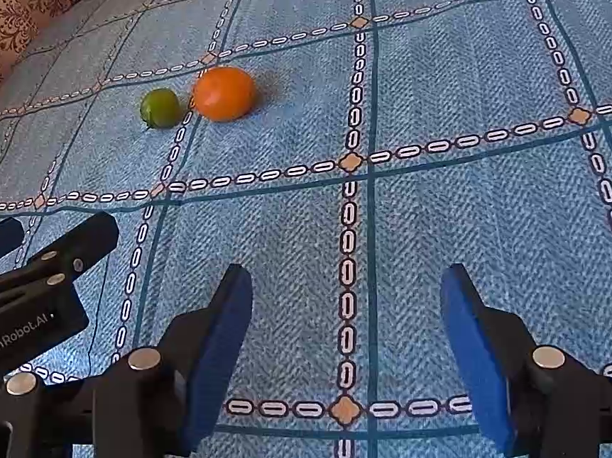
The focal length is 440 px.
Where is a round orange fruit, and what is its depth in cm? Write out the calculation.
Pixel: (223, 92)
Edges: (224, 66), (224, 120)
Apparent size = 120 - 66 = 54 px
True size ~ 3.5 cm
Depth = focal length * true size / apparent size = 440 * 3.5 / 54 = 28.5 cm
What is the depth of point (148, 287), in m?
0.218
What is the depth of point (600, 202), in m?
0.177
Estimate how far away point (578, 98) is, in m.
0.214
